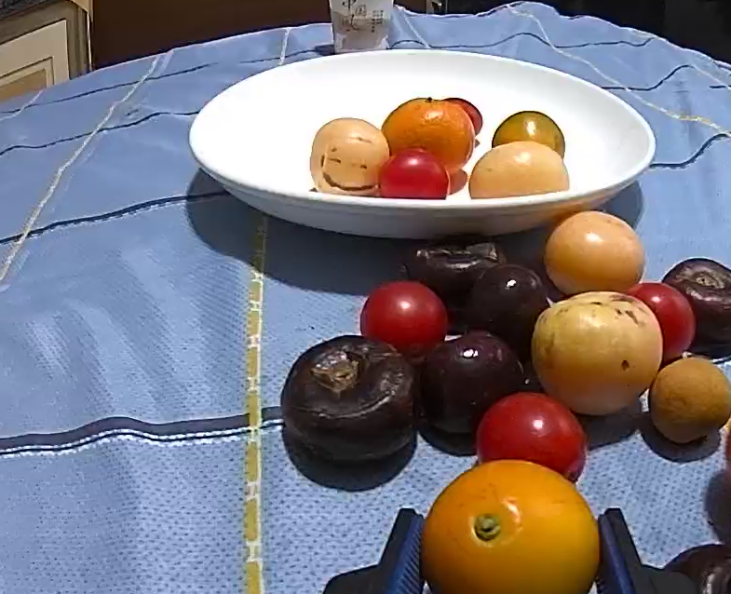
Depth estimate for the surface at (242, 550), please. Around 14.3 cm.
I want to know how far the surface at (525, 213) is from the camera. 21.8 cm, roughly.
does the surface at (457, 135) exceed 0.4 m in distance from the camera nope
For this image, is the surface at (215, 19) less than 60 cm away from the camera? nope
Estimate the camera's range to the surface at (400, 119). Estimated at 26.6 cm.
